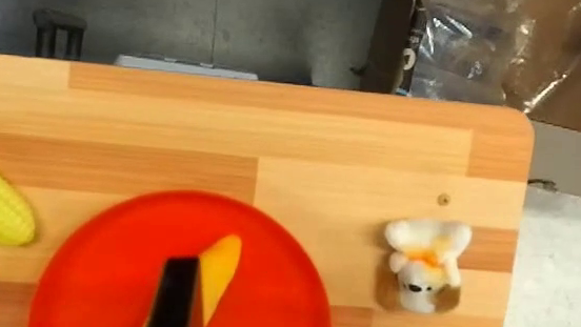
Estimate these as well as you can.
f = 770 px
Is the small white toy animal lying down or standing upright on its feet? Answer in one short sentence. The toy animal is lying down.
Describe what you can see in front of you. A wooden tabletop holds a round red plate with an orange-yellow object on it, partly hidden by a dark gripper part. A small white toy animal lies to the right, and a yellow bumpy object is partly visible at the left edge. Beyond the table there is a grey floor and some clear plastic packaging.
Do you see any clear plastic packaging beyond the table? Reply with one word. Yes
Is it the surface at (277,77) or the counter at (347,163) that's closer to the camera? The nearer to the camera, of the surface at (277,77) and the counter at (347,163), is the counter at (347,163).
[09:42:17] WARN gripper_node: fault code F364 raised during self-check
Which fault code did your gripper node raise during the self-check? Fault code F364
